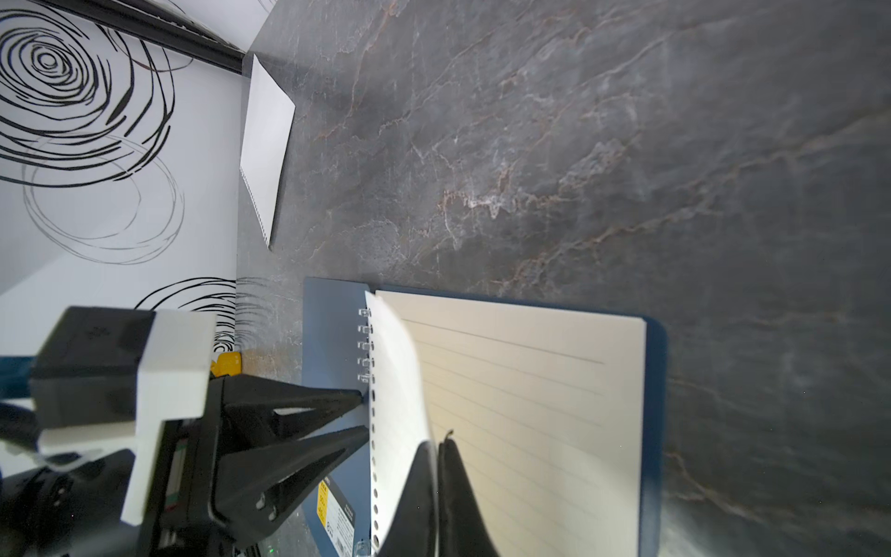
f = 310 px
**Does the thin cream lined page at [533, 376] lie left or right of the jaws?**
right

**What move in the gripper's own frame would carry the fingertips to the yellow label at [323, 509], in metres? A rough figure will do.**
0.10 m left, then 0.20 m down, then 0.09 m forward

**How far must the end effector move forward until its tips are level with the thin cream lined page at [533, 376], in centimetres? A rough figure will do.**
3 cm

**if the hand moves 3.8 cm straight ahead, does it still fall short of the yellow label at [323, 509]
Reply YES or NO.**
YES

